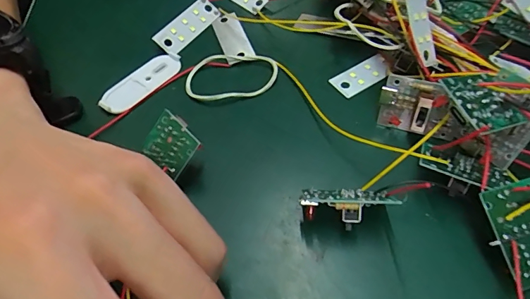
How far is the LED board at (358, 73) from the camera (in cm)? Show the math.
Endpoints: (336, 90), (386, 63)
True span ~ 3.0 cm
Span in pixels = sqrt((386 - 336)**2 + (90 - 63)**2) = 57 px
Focal length ~ 410 px
Depth = focal length * true span / span in pixels = 410 * 3.0 / 57 = 21.6 cm
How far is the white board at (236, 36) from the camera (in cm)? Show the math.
Endpoints: (218, 17), (238, 61)
True span ~ 2.8 cm
Span in pixels = sqrt((238 - 218)**2 + (61 - 17)**2) = 48 px
Depth = focal length * true span / span in pixels = 410 * 2.8 / 48 = 23.9 cm
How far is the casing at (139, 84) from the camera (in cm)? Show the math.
Endpoints: (103, 109), (178, 56)
True span ~ 5.1 cm
Span in pixels = sqrt((178 - 103)**2 + (109 - 56)**2) = 92 px
Depth = focal length * true span / span in pixels = 410 * 5.1 / 92 = 22.7 cm
